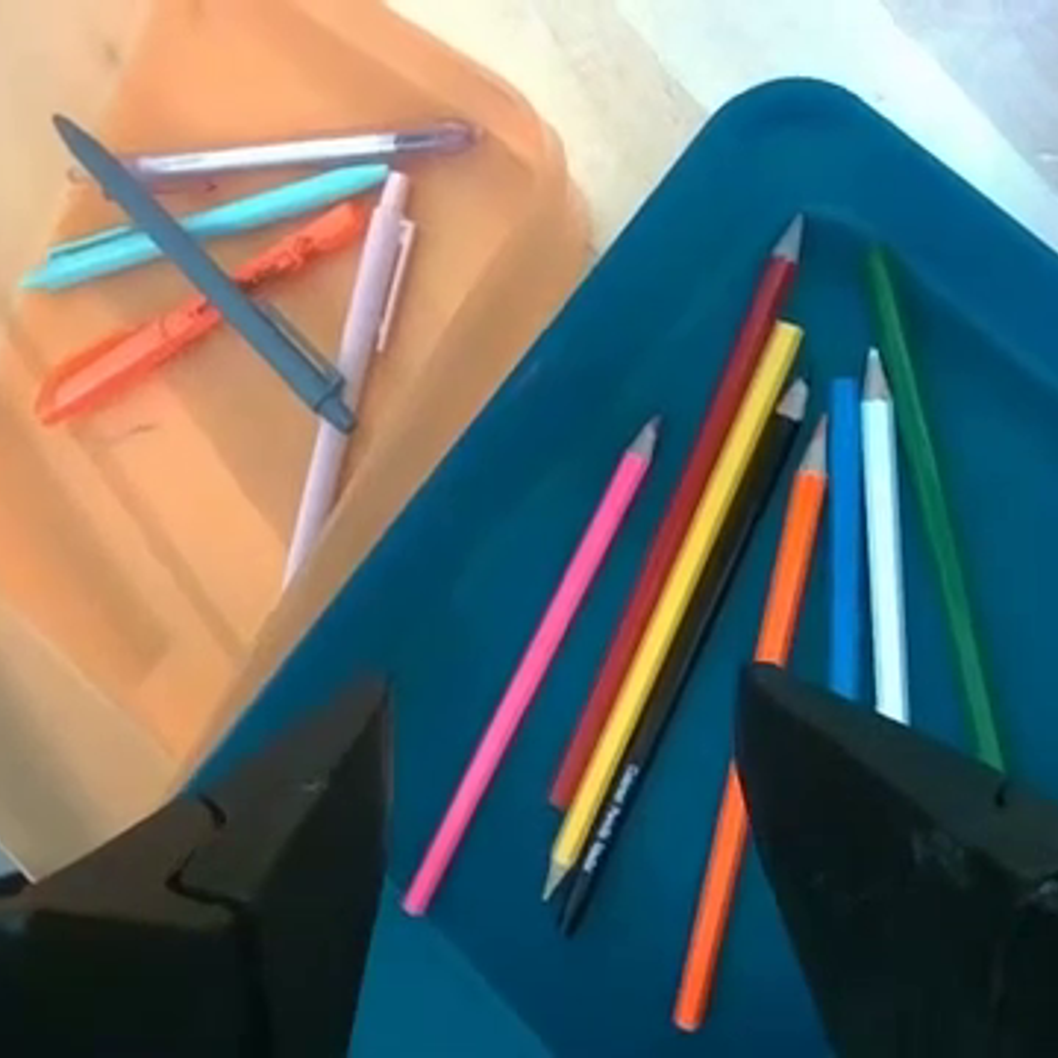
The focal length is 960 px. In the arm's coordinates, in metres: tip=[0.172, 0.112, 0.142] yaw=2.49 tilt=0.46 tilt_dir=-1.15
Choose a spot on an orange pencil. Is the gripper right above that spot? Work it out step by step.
Orange pencil: at (812, 471)
Going straight down, the gripper lands at: (745, 529)
Error right in the picture ≈ 0.016 m
Error up in the picture ≈ 0.016 m
Picture right, in the arm's axes = (cos(yaw), sin(yaw)) = (cos(2.49), sin(2.49)) = (-0.795, 0.606)
Picture up, in the arm's axes = (-sin(yaw), cos(yaw)) = (-0.606, -0.795)
Move = error right · picture right + error up · picture up = 0.016 · (-0.795, 0.606) + 0.016 · (-0.606, -0.795) = (-0.022, -0.003) m
Goal = tip + move = (0.172, 0.112) + (-0.022, -0.003) = (0.150, 0.109) m
Distance to move = √((-0.022)² + (-0.003)²) = 0.022 m
Lined up (within 0.02 m)? 0.022 ≥ 0.02, so no
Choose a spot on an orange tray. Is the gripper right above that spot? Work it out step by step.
Orange tray: at (22, 568)
Going straight down, the gripper lands at: (745, 529)
Error right in the picture ≈ -0.262 m
Error up in the picture ≈ -0.031 m
Picture right, in the arm's axes = (cos(yaw), sin(yaw)) = (cos(2.49), sin(2.49)) = (-0.795, 0.606)
Picture up, in the arm's axes = (-sin(yaw), cos(yaw)) = (-0.606, -0.795)
Move = error right · picture right + error up · picture up = -0.262 · (-0.795, 0.606) + (-0.031) · (-0.606, -0.795) = (0.227, -0.134) m
Goal = tip + move = (0.172, 0.112) + (0.227, -0.134) = (0.399, -0.022) m
Distance to move = √(0.227² + (-0.134)²) = 0.264 m
Lined up (within 0.02 m)? 0.264 ≥ 0.02, so no
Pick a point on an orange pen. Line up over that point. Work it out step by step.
Orange pen: at (107, 365)
Going straight down, the gripper lands at: (745, 529)
Error right in the picture ≈ -0.212 m
Error up in the picture ≈ 0.043 m
Picture right, in the arm's axes = (cos(yaw), sin(yaw)) = (cos(2.49), sin(2.49)) = (-0.795, 0.606)
Picture up, in the arm's axes = (-sin(yaw), cos(yaw)) = (-0.606, -0.795)
Move = error right · picture right + error up · picture up = -0.212 · (-0.795, 0.606) + 0.043 · (-0.606, -0.795) = (0.142, -0.163) m
Goal = tip + move = (0.172, 0.112) + (0.142, -0.163) = (0.314, -0.051) m
Distance to move = √(0.142² + (-0.163)²) = 0.216 m
Lined up before moving (within 0.02 m)? 0.216 ≥ 0.02, so no
